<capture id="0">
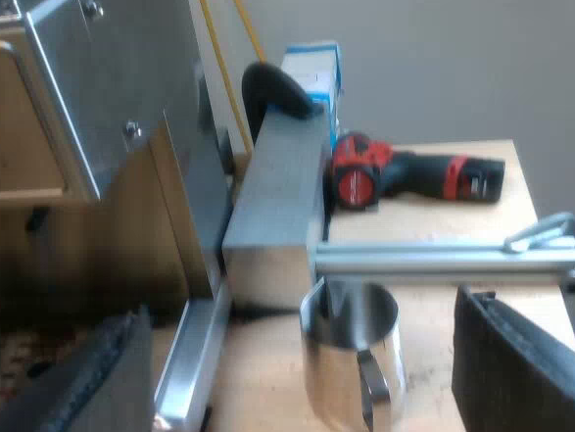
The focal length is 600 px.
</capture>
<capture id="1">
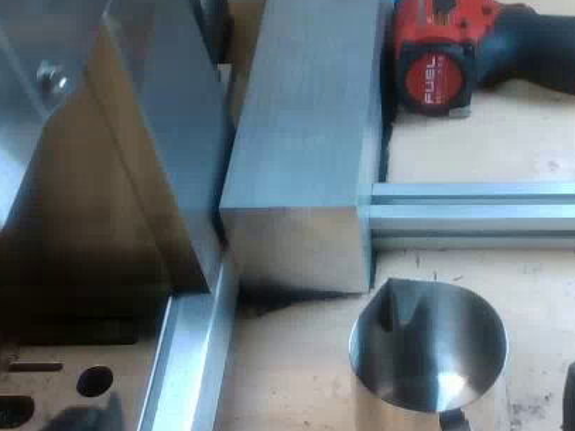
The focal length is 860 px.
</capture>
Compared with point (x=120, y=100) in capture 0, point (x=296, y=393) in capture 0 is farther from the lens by 13.0cm.
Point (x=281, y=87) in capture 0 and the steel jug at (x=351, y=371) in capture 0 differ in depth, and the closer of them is the steel jug at (x=351, y=371) in capture 0.
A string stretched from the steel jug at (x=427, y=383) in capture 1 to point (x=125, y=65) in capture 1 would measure 20.9cm.
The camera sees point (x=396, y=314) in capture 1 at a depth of 42.9cm.
